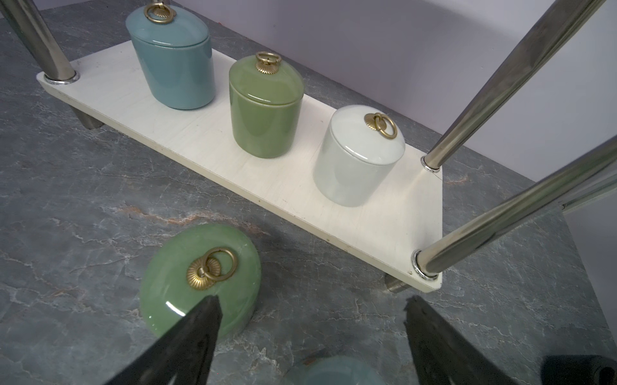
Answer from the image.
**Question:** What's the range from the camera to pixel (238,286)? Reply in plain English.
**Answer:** Its depth is about 6.1in.

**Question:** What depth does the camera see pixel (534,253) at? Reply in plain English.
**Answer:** I'd say 14.6in.

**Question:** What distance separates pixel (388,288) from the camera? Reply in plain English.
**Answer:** Estimated at 10.8in.

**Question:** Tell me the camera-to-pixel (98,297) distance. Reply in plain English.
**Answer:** 8.0in, roughly.

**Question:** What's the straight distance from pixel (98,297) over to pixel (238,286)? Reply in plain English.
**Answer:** They're about 6.3in apart.

